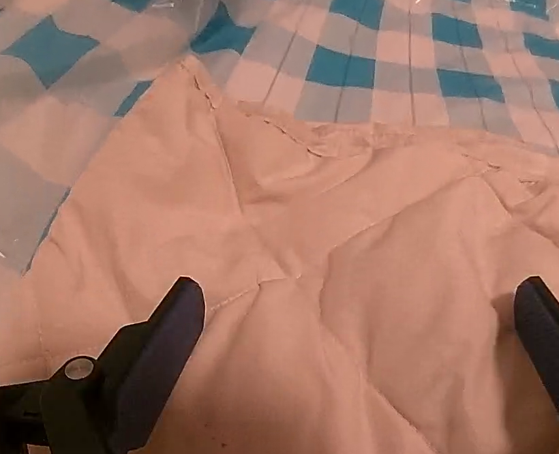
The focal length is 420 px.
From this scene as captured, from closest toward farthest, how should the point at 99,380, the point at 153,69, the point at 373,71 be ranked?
the point at 99,380 → the point at 153,69 → the point at 373,71

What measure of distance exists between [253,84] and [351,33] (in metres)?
0.134

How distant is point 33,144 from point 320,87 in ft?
0.702

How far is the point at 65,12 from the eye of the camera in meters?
0.257

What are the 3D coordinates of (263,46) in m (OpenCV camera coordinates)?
(-0.017, -0.150, 0.333)

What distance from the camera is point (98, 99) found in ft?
0.810

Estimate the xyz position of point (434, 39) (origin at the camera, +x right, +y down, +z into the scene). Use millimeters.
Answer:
(157, -193, 382)

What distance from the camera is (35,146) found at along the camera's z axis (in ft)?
0.689

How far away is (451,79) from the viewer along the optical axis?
33.8 cm

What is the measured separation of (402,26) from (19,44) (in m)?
0.360

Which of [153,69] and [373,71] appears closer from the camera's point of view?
[153,69]

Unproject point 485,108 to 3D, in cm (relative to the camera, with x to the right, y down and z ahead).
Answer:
(16.9, -9.6, 30.7)

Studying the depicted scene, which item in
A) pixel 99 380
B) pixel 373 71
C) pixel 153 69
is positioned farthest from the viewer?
pixel 373 71

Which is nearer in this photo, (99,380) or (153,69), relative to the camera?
(99,380)

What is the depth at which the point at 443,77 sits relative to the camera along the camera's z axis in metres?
0.340

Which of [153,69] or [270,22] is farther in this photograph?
[270,22]

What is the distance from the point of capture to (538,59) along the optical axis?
0.354 m

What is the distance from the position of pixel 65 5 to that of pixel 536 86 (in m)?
0.417

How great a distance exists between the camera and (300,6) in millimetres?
379

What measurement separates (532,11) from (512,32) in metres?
0.078

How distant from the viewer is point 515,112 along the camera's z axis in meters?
0.301

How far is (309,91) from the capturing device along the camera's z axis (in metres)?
0.309

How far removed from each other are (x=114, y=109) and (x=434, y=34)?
328mm
